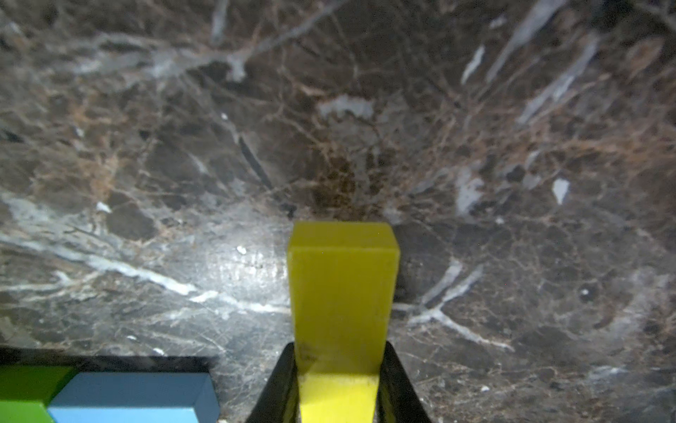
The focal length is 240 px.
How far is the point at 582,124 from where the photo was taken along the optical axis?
0.071 metres

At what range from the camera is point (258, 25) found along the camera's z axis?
0.200 feet

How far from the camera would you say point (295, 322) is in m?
0.072

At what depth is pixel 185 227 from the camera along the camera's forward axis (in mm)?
83

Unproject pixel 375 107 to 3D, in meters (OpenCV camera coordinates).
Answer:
(0.012, -0.029, 0.069)

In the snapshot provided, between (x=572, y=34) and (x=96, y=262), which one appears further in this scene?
(x=96, y=262)

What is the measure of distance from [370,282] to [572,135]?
0.075 meters

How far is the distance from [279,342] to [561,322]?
0.123 meters

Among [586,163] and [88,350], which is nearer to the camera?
[586,163]

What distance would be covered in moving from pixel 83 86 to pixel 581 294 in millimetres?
185

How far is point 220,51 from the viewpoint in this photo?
6.3 cm

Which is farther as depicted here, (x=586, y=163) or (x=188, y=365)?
(x=188, y=365)

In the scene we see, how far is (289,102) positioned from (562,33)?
2.92 inches

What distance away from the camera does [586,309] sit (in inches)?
3.91

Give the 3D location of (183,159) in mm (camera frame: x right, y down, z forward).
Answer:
(-47, -16, 74)

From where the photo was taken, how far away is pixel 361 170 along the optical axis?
76 mm

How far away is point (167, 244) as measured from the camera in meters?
0.086
